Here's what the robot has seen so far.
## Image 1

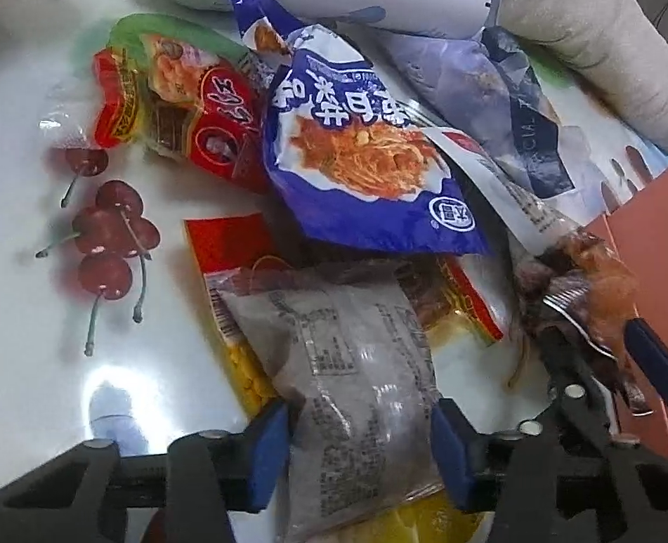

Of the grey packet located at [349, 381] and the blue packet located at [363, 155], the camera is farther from the blue packet.
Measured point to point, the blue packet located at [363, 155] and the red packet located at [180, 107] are 76 mm apart.
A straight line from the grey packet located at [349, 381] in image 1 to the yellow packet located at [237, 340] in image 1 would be 42 mm long.
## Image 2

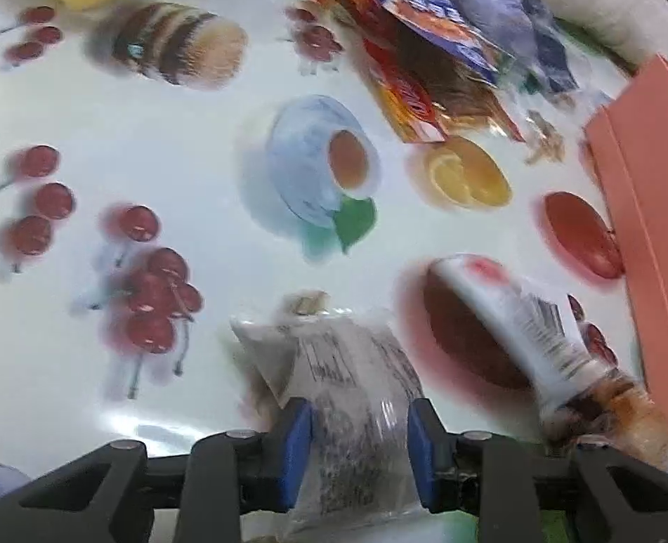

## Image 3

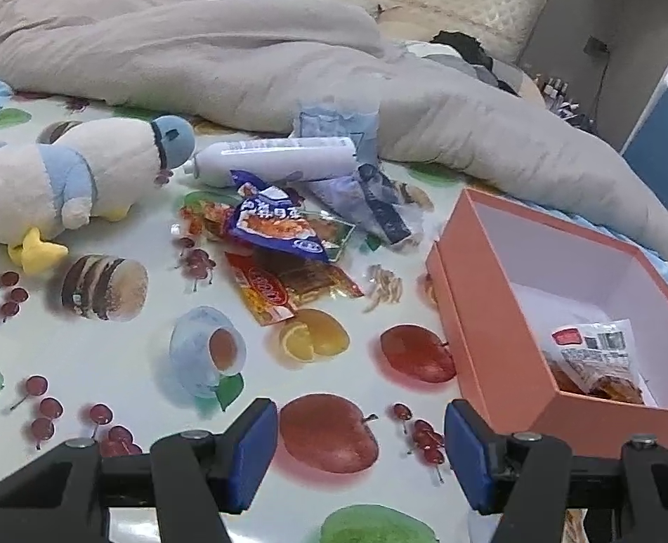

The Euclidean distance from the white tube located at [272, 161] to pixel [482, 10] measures 1679 mm.
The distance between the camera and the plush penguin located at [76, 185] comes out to 449 mm.
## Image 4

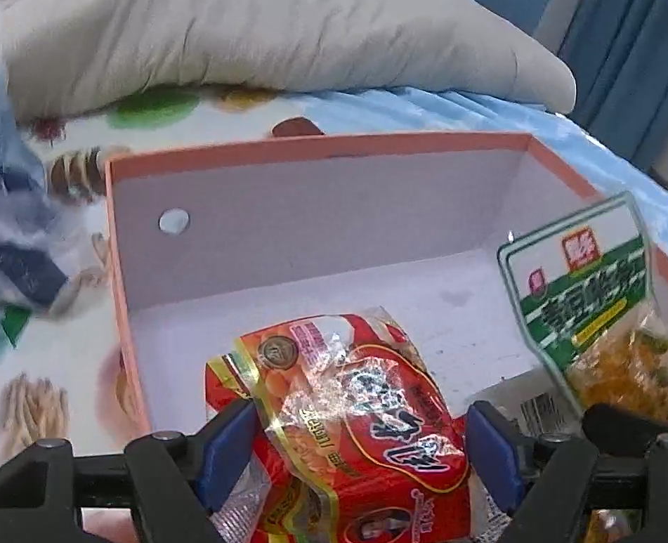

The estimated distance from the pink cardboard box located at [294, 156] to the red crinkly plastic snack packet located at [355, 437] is 206 mm.
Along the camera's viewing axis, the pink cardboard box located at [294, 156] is 306 mm out.
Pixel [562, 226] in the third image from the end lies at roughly 367 mm from the camera.
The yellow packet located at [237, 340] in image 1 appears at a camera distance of 174 mm.
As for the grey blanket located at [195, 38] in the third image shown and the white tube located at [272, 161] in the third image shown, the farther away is the grey blanket.
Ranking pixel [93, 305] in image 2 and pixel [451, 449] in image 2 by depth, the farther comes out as pixel [93, 305] in image 2.
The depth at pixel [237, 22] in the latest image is 532 mm.
